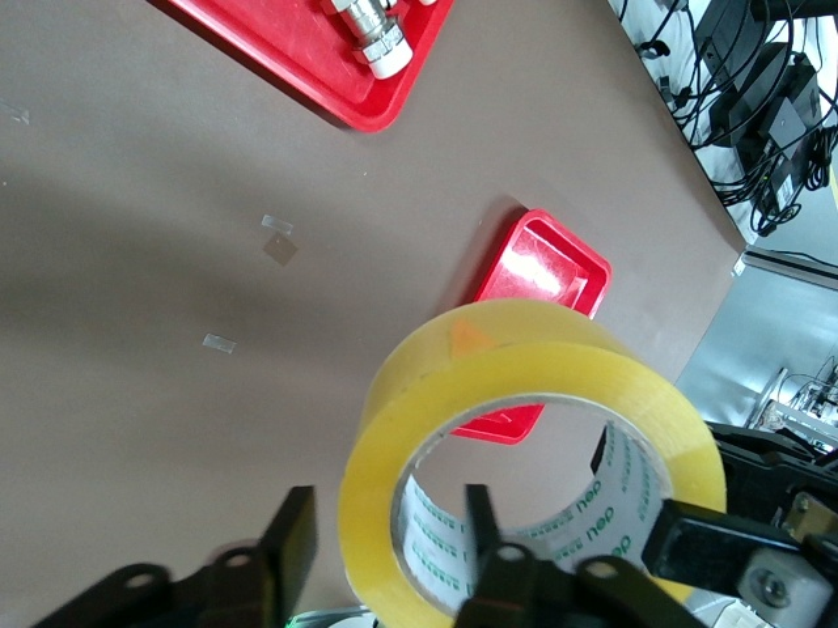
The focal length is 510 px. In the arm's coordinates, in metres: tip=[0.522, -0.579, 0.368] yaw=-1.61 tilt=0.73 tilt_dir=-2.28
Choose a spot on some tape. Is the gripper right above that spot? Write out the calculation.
Tape: pixel (393, 432)
Going straight down, the gripper lands at: (369, 484)
Error right in the image ≈ 0.010 m
Error up in the image ≈ 0.018 m
Image right, in the arm's axes = (cos(yaw), sin(yaw)) = (cos(-1.61), sin(-1.61)) = (-0.039, -0.999)
Image up, in the arm's axes = (-sin(yaw), cos(yaw)) = (0.999, -0.039)
Move = error right × image right + error up × image up = 0.010 × (-0.039, -0.999) + 0.018 × (0.999, -0.039) = (0.018, -0.011) m
Goal = tip + move = (0.522, -0.579) + (0.018, -0.011) = (0.540, -0.590) m
Length of the move = √(0.018² + (-0.011)²) = 0.021 m
Lined up (within 0.02 m)? 0.021 ≥ 0.02, so no
